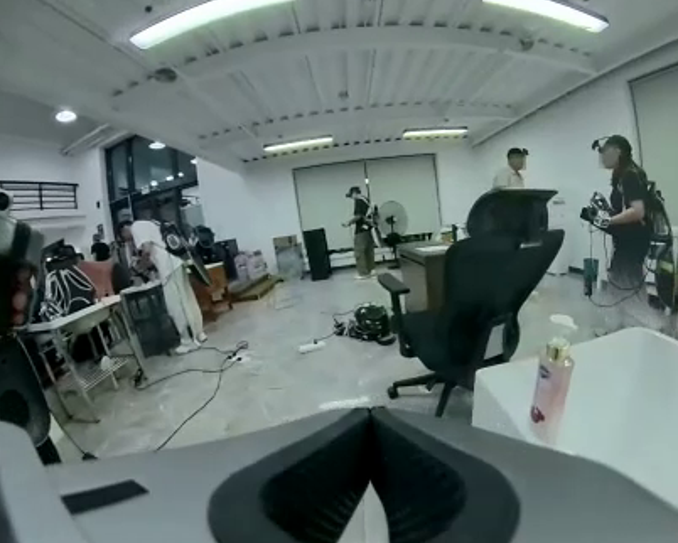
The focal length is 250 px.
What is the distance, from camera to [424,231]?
5.326 m

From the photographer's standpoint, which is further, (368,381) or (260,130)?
(260,130)

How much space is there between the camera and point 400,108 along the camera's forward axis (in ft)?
12.119

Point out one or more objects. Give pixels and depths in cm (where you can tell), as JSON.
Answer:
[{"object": "bathtub", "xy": [650, 398]}, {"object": "bottle", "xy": [554, 376], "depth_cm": 31.0}]

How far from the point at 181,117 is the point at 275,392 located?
3.720 metres

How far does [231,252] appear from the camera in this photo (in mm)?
5619

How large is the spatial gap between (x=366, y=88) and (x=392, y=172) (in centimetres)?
226.2

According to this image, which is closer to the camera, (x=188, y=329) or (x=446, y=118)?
(x=188, y=329)

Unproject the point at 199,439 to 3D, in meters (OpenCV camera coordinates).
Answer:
(-0.826, 0.944, 1.224)

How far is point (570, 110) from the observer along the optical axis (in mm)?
2417

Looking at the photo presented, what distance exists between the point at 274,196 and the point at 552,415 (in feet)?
19.510

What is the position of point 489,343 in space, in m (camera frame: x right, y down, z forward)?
(0.569, 0.270, 0.843)

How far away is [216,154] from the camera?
4.619 metres

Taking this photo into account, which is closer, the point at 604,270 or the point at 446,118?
the point at 604,270

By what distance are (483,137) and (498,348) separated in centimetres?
545.6

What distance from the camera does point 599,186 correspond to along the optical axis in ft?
7.335

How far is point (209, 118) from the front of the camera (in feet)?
10.932

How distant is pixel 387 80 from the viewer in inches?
114.07
